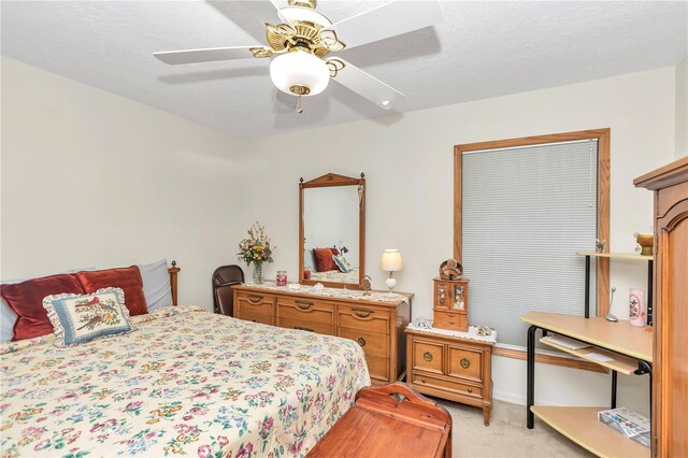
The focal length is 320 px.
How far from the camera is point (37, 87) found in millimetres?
2303

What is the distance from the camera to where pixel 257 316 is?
3383mm

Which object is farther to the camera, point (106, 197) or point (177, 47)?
point (106, 197)

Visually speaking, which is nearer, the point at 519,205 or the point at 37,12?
the point at 37,12

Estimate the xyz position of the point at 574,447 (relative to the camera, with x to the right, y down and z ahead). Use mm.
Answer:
(1534, 1456, 2156)

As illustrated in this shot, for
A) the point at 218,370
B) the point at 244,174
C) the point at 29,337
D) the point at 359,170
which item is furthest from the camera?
the point at 244,174

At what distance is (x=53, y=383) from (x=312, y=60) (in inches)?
72.2

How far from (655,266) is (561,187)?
1888mm

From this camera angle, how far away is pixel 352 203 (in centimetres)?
343

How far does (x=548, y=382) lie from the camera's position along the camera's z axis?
259cm

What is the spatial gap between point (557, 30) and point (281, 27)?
5.24 feet

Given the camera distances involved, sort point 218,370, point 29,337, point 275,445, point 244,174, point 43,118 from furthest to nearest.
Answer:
point 244,174 > point 43,118 > point 29,337 > point 218,370 > point 275,445

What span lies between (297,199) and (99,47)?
216 centimetres

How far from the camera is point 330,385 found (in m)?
1.70

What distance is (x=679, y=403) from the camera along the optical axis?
818 millimetres

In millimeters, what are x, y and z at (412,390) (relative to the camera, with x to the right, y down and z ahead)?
(350, 830, 1663)

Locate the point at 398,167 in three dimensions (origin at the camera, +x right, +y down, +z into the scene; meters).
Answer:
(0.54, -0.62, 3.23)

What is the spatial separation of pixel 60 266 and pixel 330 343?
7.00ft

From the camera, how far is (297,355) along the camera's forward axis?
1.82m

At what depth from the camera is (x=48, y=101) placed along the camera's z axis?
237 cm

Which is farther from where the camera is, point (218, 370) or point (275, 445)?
point (218, 370)

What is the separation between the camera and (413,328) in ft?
8.90

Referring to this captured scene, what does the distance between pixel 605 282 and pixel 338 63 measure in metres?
2.50
